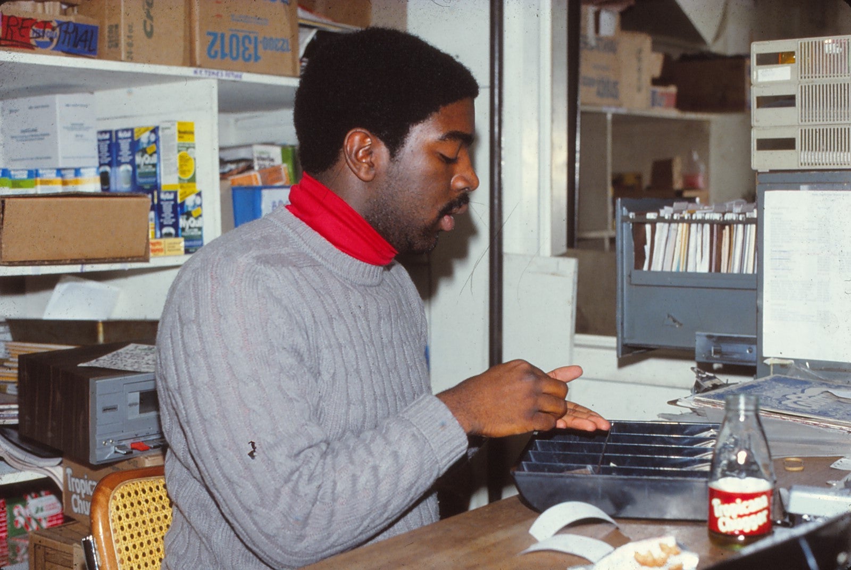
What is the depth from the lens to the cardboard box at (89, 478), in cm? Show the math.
Edges: (63, 473), (163, 463)
Actual span across the view ≈ 23.0 cm
Apparent span = √((163 - 63)² + (473 - 463)²) = 100 px
Focal length ≈ 840 px
Depth = focal length · actual span / apparent span = 840 · 23.0 / 100 = 193.2 cm
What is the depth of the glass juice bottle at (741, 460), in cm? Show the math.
Edges: (741, 393), (741, 543)
Actual span across the view ≈ 18.0 cm
Apparent span = 543 - 393 = 150 px
Depth = focal length · actual span / apparent span = 840 · 18.0 / 150 = 100.8 cm
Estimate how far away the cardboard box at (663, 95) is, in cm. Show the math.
Edges: (650, 97), (676, 97)
Actual span across the view ≈ 12.6 cm
Apparent span = 676 - 650 = 26 px
Depth = focal length · actual span / apparent span = 840 · 12.6 / 26 = 407.1 cm
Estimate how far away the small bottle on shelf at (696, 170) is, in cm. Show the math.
Edges: (695, 150), (694, 190)
Actual span across the view ≈ 21.3 cm
Apparent span = √((695 - 694)² + (190 - 150)²) = 40 px
Depth = focal length · actual span / apparent span = 840 · 21.3 / 40 = 447.3 cm
